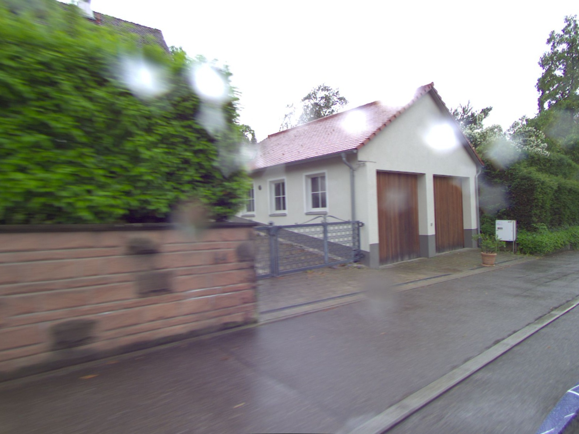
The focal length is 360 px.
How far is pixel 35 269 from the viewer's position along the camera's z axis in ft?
10.9

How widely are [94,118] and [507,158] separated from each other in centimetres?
1545

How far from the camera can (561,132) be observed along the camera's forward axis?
28911 millimetres

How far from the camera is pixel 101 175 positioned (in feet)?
12.7

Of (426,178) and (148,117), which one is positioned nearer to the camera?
(148,117)

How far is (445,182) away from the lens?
44.5ft

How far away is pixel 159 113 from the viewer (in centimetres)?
431

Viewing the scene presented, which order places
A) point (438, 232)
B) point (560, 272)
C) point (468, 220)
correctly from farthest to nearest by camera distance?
1. point (468, 220)
2. point (438, 232)
3. point (560, 272)

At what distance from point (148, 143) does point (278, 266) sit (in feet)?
15.0

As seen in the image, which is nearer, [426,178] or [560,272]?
[560,272]

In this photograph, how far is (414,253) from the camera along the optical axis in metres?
12.1

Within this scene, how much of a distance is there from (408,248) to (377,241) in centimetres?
172

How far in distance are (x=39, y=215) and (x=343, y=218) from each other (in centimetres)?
773

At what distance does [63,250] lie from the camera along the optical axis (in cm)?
349

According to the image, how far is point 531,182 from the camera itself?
46.4 ft

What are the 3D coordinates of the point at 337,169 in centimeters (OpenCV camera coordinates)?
(140, -134, 1038)

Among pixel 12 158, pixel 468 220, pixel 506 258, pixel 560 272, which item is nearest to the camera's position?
pixel 12 158

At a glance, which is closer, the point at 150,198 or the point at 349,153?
the point at 150,198

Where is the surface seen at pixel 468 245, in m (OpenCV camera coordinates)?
(7.23, 1.10, 14.49)

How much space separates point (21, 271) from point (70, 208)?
0.69 m

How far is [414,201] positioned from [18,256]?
439 inches

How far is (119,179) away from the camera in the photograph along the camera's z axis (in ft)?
13.1

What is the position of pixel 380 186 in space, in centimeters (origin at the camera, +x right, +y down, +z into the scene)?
(276, -88, 1090)
